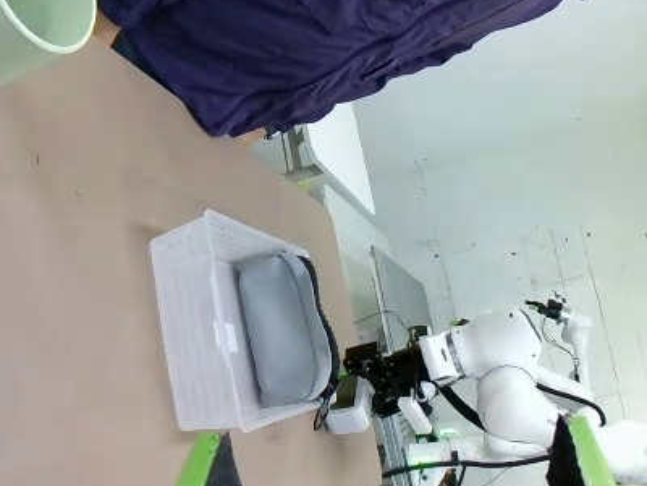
**What's nearer the camera in this picture, the spot at [422, 190] or the spot at [392, 434]?**
The spot at [392, 434].

**Is the spot at [42, 83] less than 10 inches out from the lens?**
No.

**Which is farther out, the spot at [298, 20] or the spot at [99, 378]?**
The spot at [298, 20].

